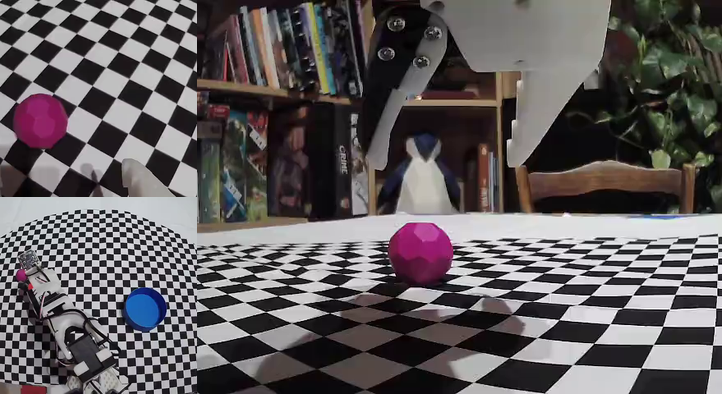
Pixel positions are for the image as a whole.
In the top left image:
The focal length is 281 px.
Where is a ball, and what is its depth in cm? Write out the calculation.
Pixel: (40, 121)
Edge pixels: (36, 148), (44, 94)
Size in the image = sqrt((44 - 36)**2 + (148 - 94)**2) = 55 px
Real size ~ 3.3 cm
Distance = focal length * real size / size in the image = 281 * 3.3 / 55 = 16.9 cm
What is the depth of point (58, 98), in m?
0.198
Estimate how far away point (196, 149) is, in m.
0.182
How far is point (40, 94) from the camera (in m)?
0.166
